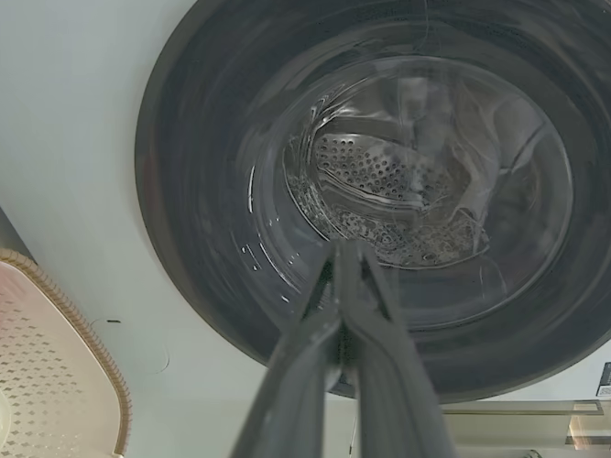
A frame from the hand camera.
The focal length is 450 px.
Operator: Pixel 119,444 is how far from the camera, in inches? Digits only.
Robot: 20.5
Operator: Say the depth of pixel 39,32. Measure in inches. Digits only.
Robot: 15.4
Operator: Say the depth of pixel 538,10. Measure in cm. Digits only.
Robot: 28.9
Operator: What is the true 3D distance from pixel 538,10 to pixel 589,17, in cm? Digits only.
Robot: 3.5
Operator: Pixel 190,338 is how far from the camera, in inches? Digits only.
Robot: 21.9
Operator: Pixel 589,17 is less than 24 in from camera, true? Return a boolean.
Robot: true
